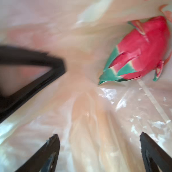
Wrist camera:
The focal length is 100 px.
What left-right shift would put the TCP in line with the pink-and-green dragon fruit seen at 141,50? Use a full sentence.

Lining my fingers up with the pink-and-green dragon fruit seen at 141,50 takes a sideways move of 67 mm right.

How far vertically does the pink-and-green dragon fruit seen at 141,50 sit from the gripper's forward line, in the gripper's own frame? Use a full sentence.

To line the gripper up with the pink-and-green dragon fruit seen at 141,50 in its own frame, it must move 62 mm up.

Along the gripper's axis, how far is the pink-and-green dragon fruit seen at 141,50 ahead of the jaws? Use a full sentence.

Looking down the gripper's axis, the fingertips are behind the pink-and-green dragon fruit seen at 141,50 by 93 mm.

